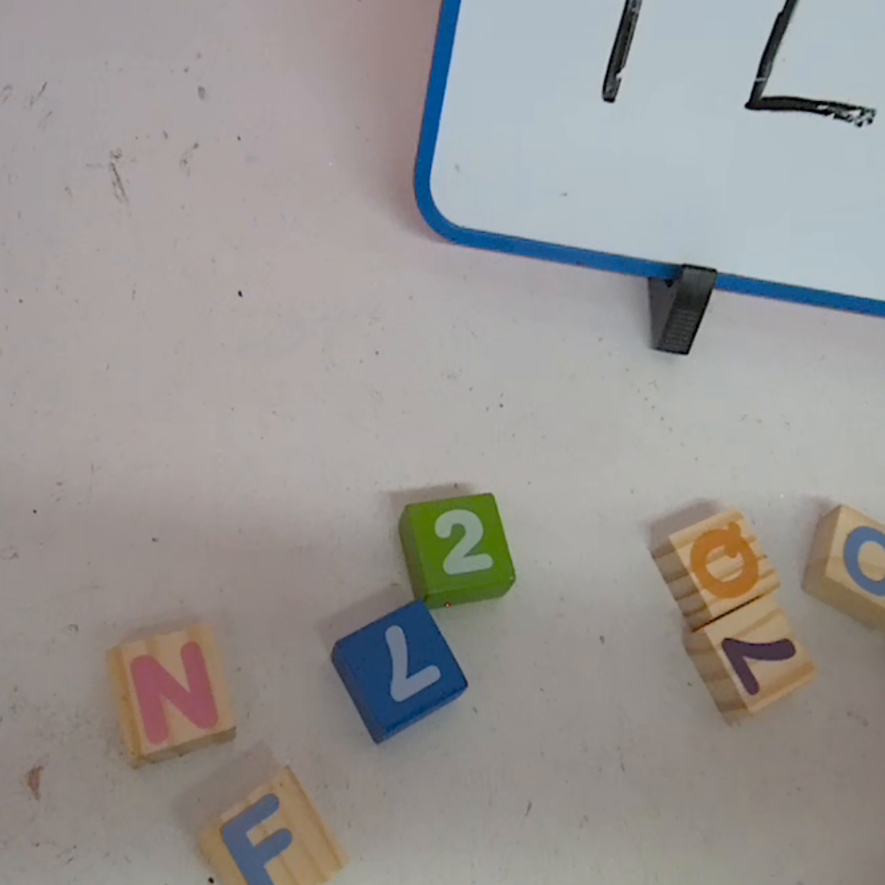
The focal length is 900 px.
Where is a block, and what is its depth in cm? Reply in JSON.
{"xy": [402, 679], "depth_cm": 25.7}
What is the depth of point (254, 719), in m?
0.259
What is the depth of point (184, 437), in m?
0.286
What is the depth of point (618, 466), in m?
0.316
